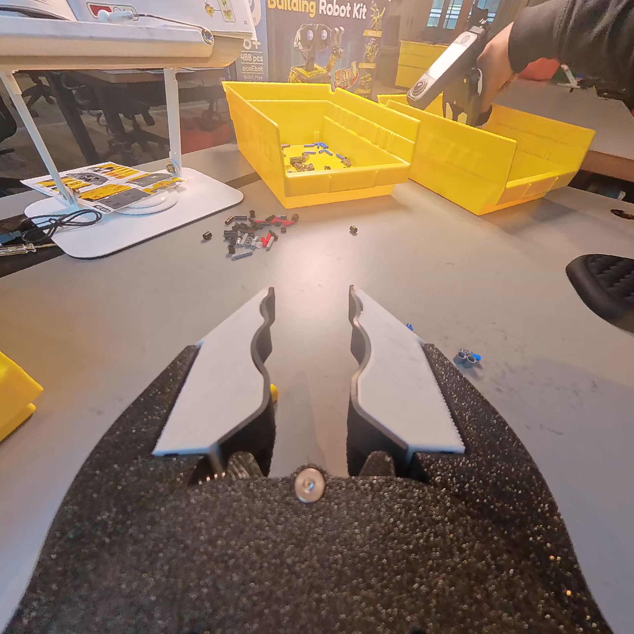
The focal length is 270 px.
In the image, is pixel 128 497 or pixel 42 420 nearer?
pixel 128 497

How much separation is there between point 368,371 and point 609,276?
378 millimetres

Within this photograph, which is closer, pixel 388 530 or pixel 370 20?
pixel 388 530

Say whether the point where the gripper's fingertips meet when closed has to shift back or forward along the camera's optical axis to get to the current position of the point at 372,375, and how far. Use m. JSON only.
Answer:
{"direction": "back", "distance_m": 0.071}

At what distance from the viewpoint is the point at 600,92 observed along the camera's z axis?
1230 mm

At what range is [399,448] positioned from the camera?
2.53 inches

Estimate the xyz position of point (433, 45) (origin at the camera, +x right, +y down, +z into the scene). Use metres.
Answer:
(0.339, -0.790, 0.773)

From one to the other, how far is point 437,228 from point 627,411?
27.5cm

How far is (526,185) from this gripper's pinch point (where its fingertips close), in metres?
0.424

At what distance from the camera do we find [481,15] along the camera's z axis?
2127 mm

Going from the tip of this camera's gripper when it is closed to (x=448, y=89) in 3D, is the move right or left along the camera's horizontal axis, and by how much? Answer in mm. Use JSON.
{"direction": "right", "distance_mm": 235}

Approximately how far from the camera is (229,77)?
0.489 m

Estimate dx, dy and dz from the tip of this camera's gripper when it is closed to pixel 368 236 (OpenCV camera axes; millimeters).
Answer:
(68, -92, 199)

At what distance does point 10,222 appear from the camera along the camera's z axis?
0.309 m

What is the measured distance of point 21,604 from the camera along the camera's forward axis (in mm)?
98

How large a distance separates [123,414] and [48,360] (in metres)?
0.192

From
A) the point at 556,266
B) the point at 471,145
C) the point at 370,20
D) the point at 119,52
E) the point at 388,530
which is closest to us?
the point at 388,530

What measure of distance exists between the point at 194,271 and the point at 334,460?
8.85 inches

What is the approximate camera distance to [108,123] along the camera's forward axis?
150.8 cm

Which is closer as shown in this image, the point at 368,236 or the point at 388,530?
the point at 388,530

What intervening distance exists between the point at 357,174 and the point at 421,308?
220 millimetres

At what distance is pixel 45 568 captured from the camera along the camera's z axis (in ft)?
0.145

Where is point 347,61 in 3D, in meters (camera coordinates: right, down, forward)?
(0.062, -0.521, 0.543)

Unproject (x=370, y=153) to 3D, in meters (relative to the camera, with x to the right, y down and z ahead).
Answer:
(0.093, -0.283, 0.462)

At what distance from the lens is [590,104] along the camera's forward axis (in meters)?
0.946

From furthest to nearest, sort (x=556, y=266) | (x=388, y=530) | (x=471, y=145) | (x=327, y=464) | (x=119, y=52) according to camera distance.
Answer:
(x=471, y=145) > (x=556, y=266) > (x=119, y=52) > (x=327, y=464) > (x=388, y=530)

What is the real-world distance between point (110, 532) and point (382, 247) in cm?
33.7
